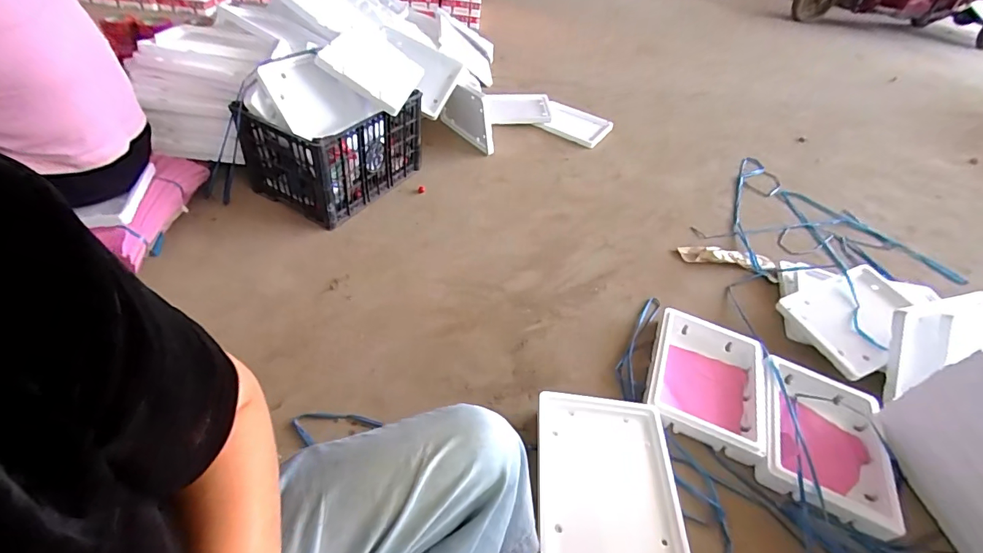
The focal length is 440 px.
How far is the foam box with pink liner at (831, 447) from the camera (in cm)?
100.4
